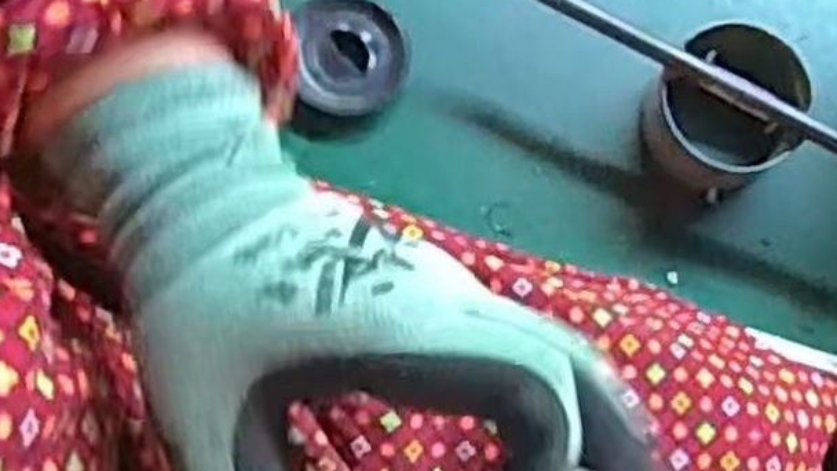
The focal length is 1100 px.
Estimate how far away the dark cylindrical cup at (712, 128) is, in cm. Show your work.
Edge pixels: (784, 40), (666, 182)
Physical size ~ 9.3 cm
Size in the image = sqrt((784 - 666)**2 + (182 - 40)**2) = 185 px
Distance = focal length * physical size / size in the image = 1100 * 9.3 / 185 = 55.3 cm
